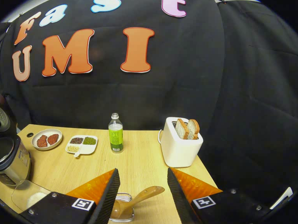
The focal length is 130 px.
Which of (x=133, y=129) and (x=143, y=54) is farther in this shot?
(x=133, y=129)

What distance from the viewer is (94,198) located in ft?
0.229

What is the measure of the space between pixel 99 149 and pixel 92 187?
48.7cm

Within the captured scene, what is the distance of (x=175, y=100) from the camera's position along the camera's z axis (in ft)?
2.347

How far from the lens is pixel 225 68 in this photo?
0.662 m

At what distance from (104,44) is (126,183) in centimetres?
72.2

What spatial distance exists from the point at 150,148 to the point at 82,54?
2.169ft

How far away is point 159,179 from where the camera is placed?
38.5 cm

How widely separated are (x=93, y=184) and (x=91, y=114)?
0.670 meters

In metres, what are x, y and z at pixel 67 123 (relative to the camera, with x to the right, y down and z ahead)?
(-0.533, 0.084, 0.693)

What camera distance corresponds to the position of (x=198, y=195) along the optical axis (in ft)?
0.242

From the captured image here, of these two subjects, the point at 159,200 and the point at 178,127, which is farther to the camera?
the point at 178,127

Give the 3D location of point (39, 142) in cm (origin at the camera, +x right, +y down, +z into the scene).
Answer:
(-59.0, 18.4, 45.6)

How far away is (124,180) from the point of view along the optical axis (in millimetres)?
371

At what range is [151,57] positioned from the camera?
0.600 meters

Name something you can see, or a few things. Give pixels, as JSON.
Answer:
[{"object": "chopstick holder", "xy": [124, 198]}]

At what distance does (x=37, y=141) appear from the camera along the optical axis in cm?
46.1

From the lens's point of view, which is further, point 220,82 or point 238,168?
point 220,82
